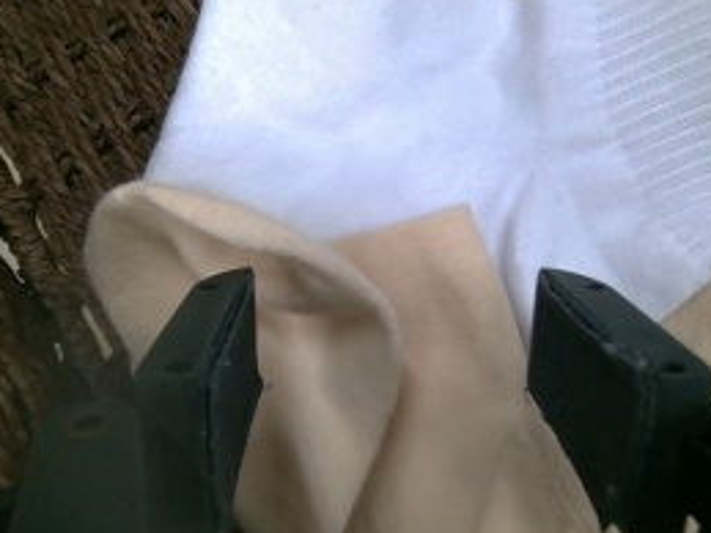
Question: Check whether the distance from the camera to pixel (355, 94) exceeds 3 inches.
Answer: yes

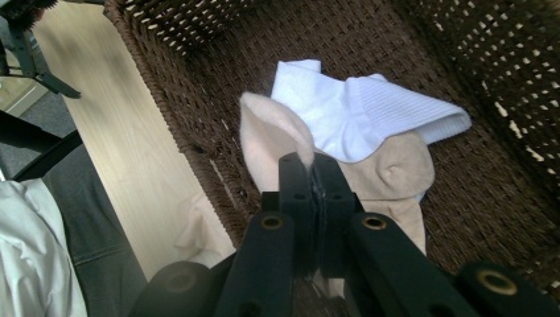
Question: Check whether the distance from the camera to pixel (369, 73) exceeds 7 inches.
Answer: yes

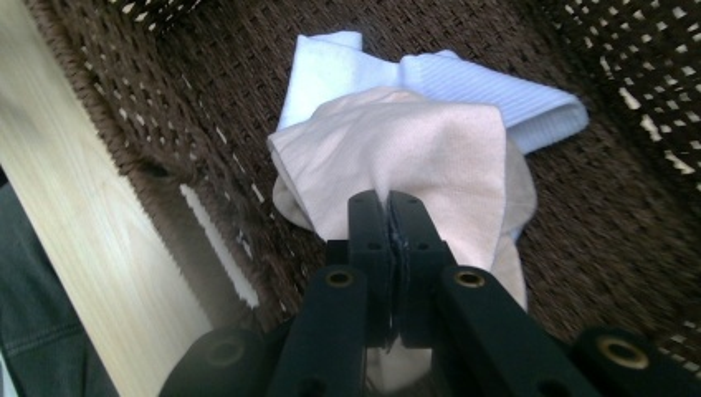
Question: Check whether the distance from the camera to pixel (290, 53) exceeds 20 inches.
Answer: no

